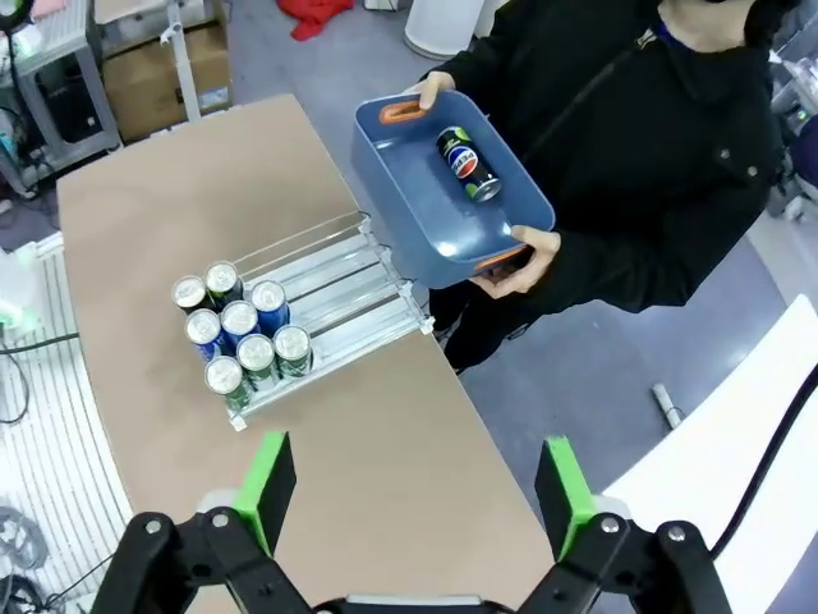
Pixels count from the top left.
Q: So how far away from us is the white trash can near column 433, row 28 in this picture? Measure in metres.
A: 2.208 metres
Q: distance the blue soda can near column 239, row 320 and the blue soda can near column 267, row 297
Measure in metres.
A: 0.053 metres
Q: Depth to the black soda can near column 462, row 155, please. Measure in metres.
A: 0.636 metres
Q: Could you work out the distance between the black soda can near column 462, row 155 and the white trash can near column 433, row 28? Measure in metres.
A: 2.100 metres
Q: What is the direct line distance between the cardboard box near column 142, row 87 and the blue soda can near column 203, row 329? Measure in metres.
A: 1.708 metres
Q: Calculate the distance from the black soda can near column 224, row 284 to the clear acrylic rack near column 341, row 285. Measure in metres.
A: 0.228 metres
